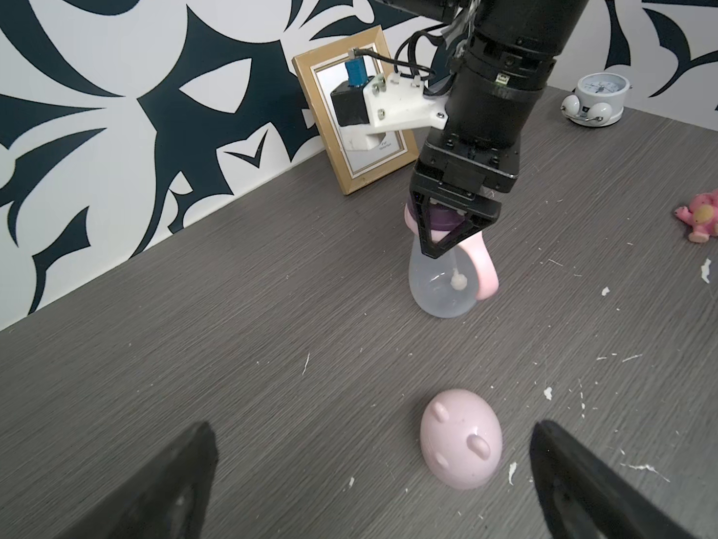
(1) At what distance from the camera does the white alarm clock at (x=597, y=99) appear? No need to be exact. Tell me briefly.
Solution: The depth is 52cm.
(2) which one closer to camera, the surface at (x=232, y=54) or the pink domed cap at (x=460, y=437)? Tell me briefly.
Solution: It looks like the pink domed cap at (x=460, y=437) is nearer.
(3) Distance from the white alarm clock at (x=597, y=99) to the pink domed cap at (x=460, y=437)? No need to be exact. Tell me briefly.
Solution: 56cm or so.
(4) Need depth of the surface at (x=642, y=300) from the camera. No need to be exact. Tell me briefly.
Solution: About 34cm.
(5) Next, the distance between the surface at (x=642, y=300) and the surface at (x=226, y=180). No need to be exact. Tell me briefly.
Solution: Estimated: 61cm.
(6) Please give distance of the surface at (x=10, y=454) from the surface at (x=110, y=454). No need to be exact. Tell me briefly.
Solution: 12cm
